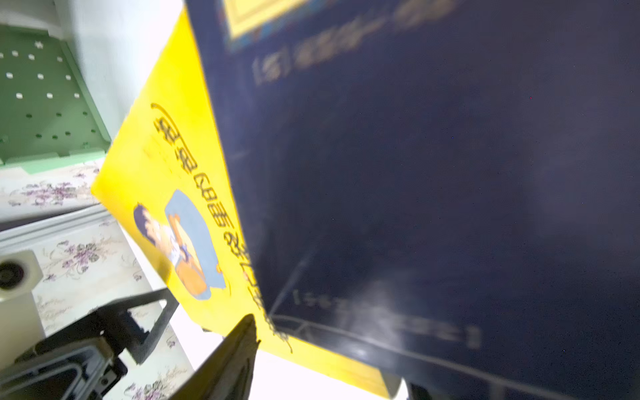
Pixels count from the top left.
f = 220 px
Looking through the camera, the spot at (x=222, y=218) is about 104mm away.
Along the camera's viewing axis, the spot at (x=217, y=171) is 92mm out.
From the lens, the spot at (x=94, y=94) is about 349mm away.
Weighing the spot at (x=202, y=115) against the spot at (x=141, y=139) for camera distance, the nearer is the spot at (x=202, y=115).
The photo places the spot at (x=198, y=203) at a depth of 110mm.
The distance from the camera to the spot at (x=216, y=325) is 170mm.
